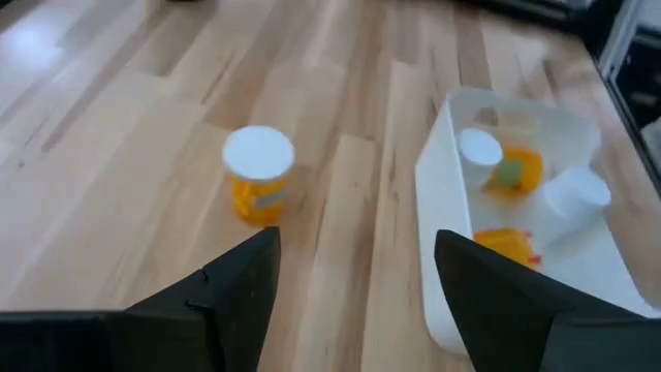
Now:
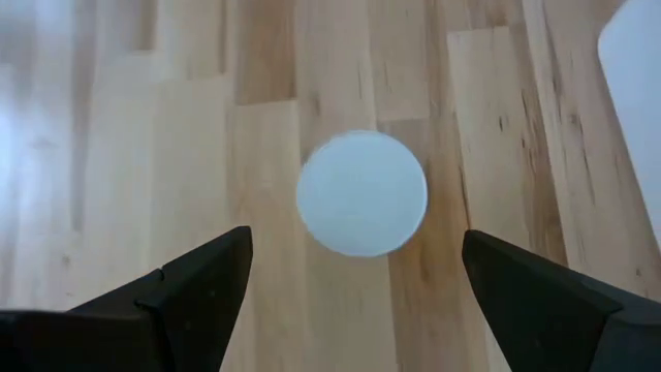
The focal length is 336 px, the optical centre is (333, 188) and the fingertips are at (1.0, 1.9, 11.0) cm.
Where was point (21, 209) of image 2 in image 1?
[16, 115]
